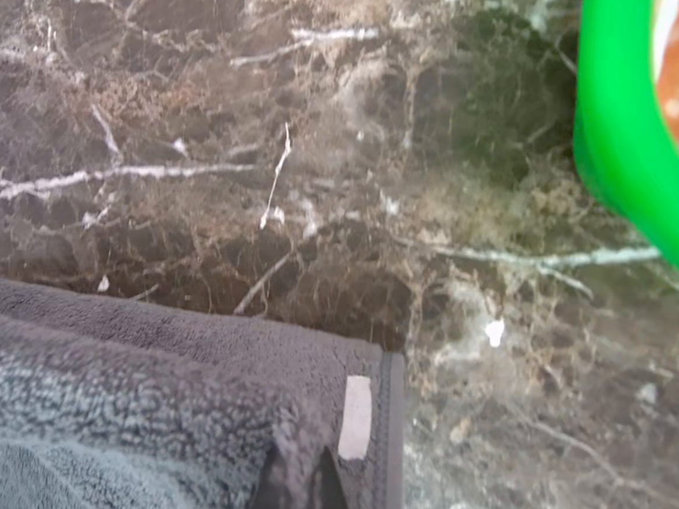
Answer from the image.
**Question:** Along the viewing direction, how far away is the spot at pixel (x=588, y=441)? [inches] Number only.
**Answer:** 7.8

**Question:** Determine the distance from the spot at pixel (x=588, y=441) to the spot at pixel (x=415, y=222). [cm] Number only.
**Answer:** 12.3

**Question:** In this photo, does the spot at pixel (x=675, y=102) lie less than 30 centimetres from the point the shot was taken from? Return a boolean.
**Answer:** True

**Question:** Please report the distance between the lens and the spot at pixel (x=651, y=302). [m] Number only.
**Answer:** 0.198

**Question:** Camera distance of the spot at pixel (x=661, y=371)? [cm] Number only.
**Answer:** 19.7

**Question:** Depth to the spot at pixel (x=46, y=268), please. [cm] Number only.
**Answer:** 22.6

